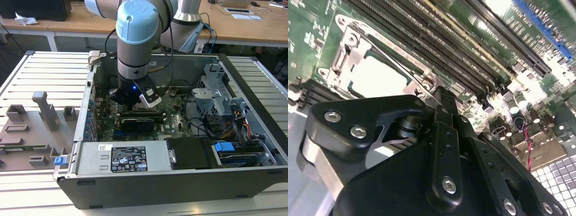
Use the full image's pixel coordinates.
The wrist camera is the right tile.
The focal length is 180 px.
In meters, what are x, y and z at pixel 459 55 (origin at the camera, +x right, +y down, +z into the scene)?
(0.022, -0.041, 0.140)

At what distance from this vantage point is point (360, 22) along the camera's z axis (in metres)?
0.132

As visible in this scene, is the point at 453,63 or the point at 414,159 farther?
the point at 453,63

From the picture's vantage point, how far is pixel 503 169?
0.322ft

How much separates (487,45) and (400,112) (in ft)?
0.283

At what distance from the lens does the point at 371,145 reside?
0.070m

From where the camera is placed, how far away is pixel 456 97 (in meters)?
0.167

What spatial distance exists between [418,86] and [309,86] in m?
0.106

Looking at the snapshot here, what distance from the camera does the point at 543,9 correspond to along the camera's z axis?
0.251 ft

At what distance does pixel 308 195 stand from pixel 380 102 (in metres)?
0.132

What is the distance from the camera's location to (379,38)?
137 millimetres

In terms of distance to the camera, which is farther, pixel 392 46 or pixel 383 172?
pixel 392 46

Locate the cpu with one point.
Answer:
(378,74)

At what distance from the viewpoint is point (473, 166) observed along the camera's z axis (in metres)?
0.085

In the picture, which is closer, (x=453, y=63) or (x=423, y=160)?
(x=423, y=160)

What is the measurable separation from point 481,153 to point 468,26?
90 millimetres

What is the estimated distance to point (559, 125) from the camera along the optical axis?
0.549 ft

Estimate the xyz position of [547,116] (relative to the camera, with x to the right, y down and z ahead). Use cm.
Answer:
(11.2, 0.9, 17.1)

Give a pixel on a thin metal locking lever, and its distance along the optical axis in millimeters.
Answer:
(397, 65), 147 millimeters
